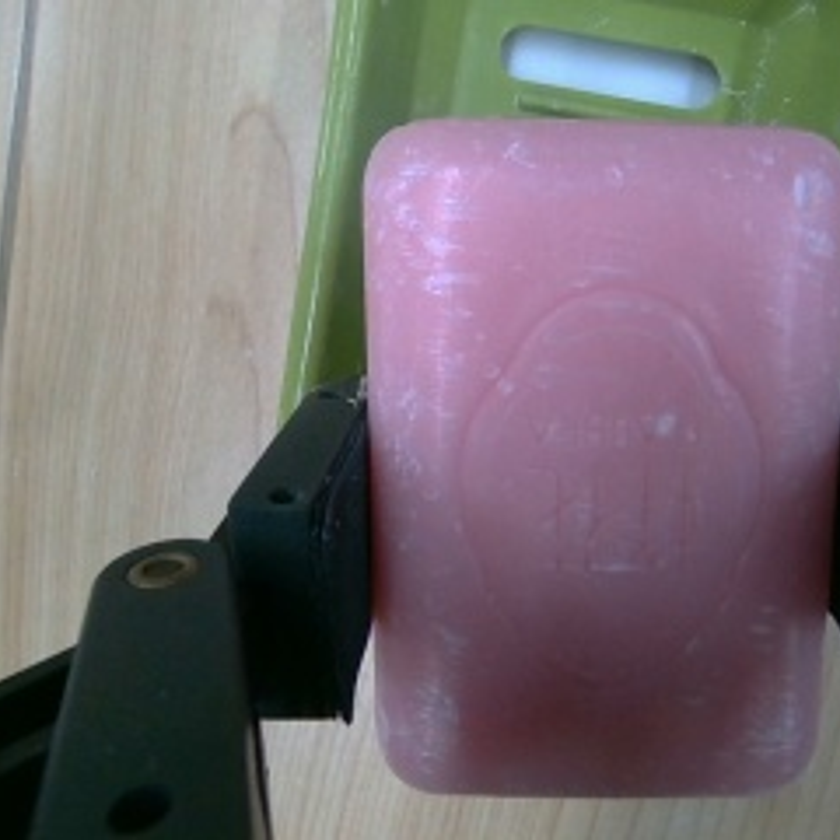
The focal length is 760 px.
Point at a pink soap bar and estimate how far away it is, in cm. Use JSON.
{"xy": [610, 260], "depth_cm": 7.3}
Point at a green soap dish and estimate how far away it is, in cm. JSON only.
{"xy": [764, 61], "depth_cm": 14.0}
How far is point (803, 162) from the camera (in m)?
0.072
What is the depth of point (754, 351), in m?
0.074
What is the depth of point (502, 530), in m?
0.078
